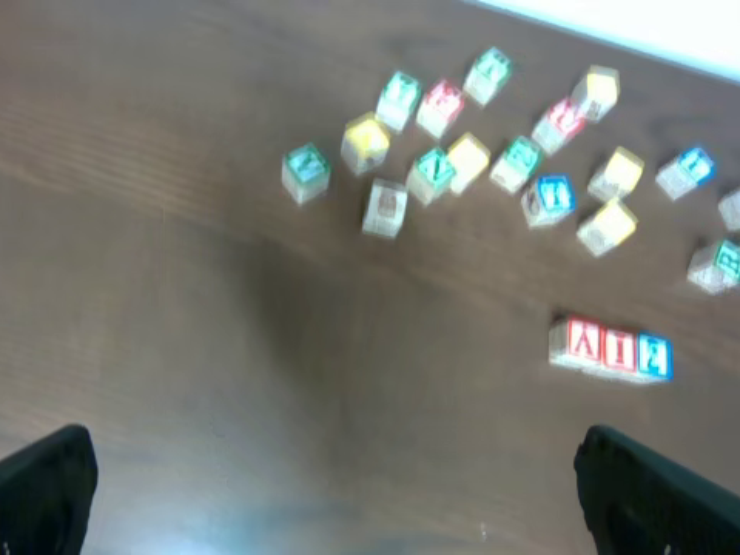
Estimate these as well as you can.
Q1. i need the depth for pixel (207, 420)
Write numbers in words.
A1. Thirty-six centimetres.

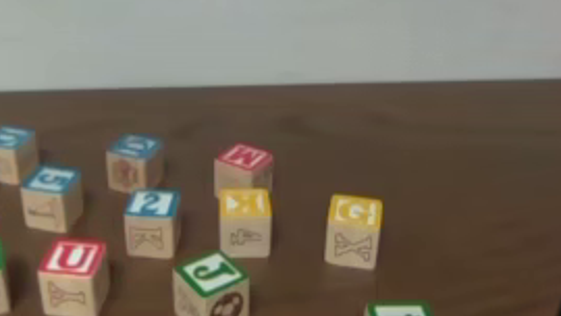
Q2. i need the depth for pixel (387, 121)
Write numbers in words.
A2. Fifty-nine centimetres.

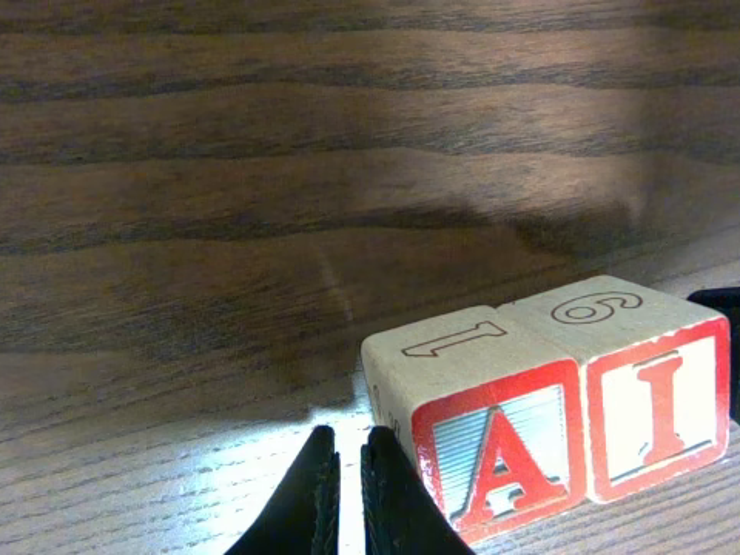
Q3. i need the depth for pixel (358, 369)
Write numbers in words.
A3. Ten centimetres.

